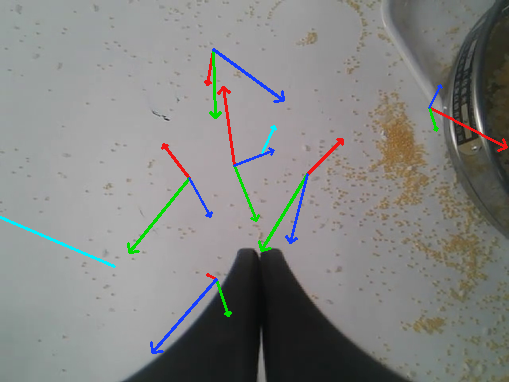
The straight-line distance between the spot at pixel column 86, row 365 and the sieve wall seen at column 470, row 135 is 11.0 in.
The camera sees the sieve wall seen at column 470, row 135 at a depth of 9.0 in.
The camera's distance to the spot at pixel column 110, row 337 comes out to 10.3 in.
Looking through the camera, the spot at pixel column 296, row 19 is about 11.2 in away.
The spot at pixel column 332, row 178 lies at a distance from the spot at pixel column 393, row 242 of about 2.3 in.
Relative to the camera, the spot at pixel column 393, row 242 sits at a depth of 10.4 in.
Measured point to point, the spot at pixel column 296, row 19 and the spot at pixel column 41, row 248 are 9.4 in apart.
